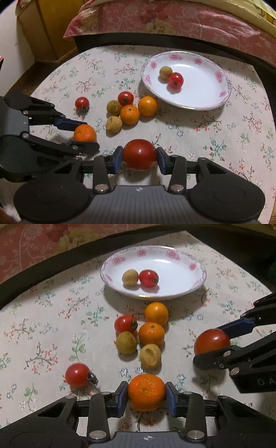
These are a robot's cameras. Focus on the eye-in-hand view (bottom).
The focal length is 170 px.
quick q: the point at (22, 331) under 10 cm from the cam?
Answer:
No
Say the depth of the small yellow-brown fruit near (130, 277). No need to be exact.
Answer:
It's about 26 cm away.
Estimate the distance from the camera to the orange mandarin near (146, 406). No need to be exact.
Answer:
That's 13 cm.
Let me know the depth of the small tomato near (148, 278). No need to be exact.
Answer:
The depth is 25 cm.
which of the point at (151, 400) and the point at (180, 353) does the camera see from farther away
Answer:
The point at (180, 353).
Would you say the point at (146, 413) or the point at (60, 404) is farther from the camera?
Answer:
The point at (146, 413), it's more distant.
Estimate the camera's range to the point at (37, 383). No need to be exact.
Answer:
Roughly 18 cm from the viewpoint.
